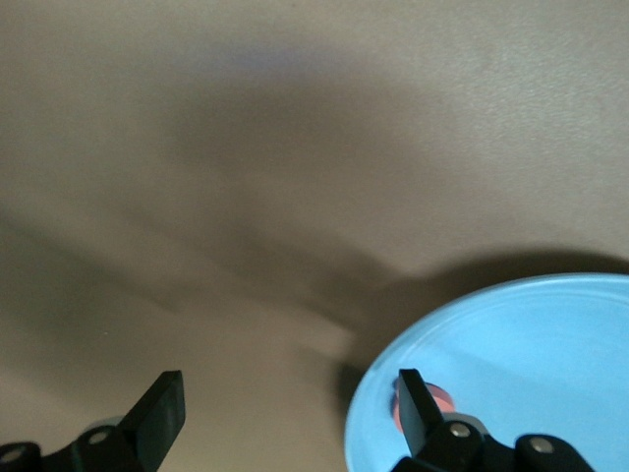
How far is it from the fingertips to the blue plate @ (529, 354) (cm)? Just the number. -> 11.1
